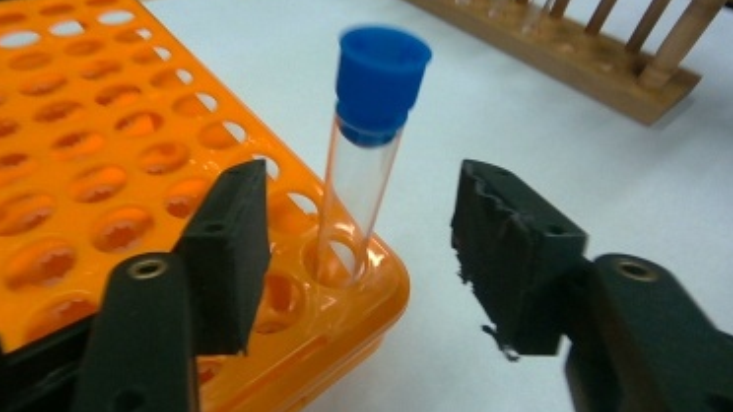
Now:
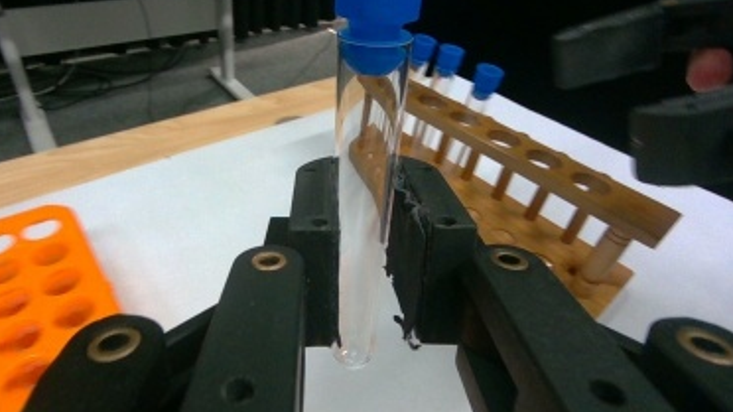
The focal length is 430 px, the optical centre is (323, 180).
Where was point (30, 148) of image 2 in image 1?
hidden
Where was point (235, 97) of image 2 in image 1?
hidden
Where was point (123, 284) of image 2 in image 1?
hidden
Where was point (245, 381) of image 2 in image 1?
on the gripper
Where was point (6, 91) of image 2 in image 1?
hidden
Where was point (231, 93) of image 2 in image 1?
hidden
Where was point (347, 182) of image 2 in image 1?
moved
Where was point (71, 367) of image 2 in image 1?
on the gripper
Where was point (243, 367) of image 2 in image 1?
on the gripper
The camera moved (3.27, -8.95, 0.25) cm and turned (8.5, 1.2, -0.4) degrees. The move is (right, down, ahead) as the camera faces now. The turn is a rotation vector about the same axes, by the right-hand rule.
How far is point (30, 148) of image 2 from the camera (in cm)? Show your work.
Same point in image 1: hidden, so can't triangulate
Depth ~ 142.3 cm
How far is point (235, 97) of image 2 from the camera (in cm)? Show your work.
Same point in image 1: hidden, so can't triangulate
Depth ~ 180.0 cm
